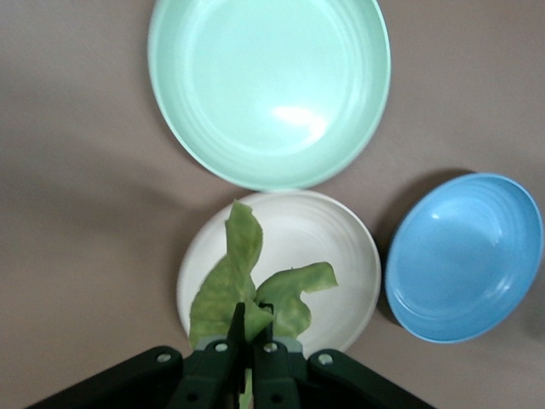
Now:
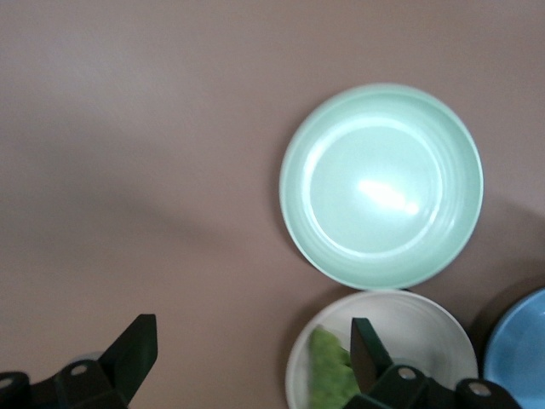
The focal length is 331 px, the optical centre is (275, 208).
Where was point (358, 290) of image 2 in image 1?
[255, 192]
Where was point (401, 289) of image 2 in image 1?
[303, 188]
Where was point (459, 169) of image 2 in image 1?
[366, 50]
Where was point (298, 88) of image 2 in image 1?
out of view
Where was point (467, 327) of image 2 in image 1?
[371, 230]
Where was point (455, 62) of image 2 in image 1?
out of view
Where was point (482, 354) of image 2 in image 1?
[385, 255]
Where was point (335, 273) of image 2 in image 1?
[227, 173]
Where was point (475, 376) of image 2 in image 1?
[376, 276]
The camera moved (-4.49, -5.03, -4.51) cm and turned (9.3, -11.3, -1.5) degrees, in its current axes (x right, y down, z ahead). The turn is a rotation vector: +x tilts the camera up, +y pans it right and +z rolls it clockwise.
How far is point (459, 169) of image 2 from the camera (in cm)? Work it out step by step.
In image 1: (366, 50)
Lens distortion: small
Corrected for the turn = (366, 50) rotated by (-9.3, 11.3, 1.5) degrees = (436, 106)
Parallax in y = 106 - 169 = -63 px
Pixels from centre = 106 - 208 = -102 px
Depth = (focal length * move down - pixels from centre * move ahead) / parallax = (331 * (-5.03) - (-102) * (-4.51)) / (-63) = (-1664.93 - 460.02) / (-63) = -2124.95 / (-63) = 33.7 cm
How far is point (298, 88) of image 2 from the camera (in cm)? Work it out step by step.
In image 1: out of view, so can't triangulate
Depth by eye: about 33.3 cm
